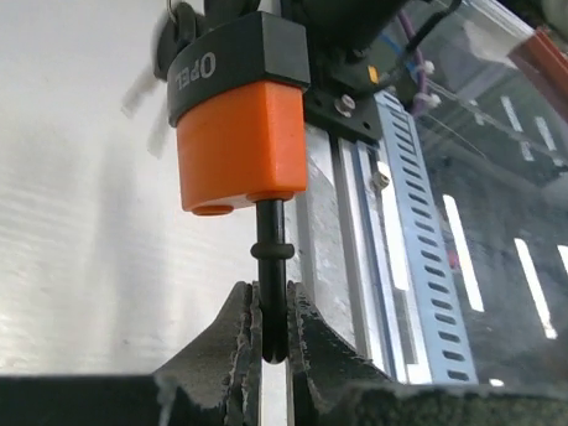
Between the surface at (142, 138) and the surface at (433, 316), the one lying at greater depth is the surface at (433, 316).
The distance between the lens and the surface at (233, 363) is nine centimetres.
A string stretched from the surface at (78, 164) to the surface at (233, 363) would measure thirteen centimetres.
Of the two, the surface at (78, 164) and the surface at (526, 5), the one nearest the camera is the surface at (78, 164).
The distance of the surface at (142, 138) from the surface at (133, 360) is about ten centimetres.
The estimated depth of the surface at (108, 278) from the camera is eighteen centimetres.
